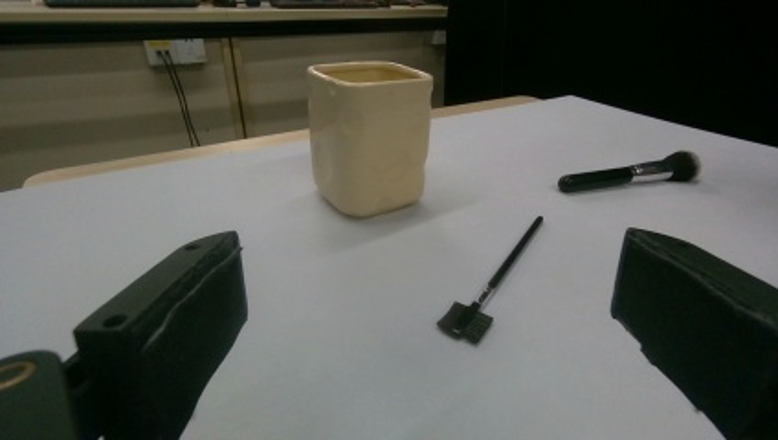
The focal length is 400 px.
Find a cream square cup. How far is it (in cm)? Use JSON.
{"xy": [367, 96], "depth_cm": 27.2}
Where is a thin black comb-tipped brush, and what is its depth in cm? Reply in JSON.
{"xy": [465, 323], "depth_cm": 22.7}
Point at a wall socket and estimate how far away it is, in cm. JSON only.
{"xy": [184, 50], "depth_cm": 124.0}
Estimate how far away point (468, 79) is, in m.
1.522
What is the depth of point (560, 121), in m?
0.580
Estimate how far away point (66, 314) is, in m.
0.228
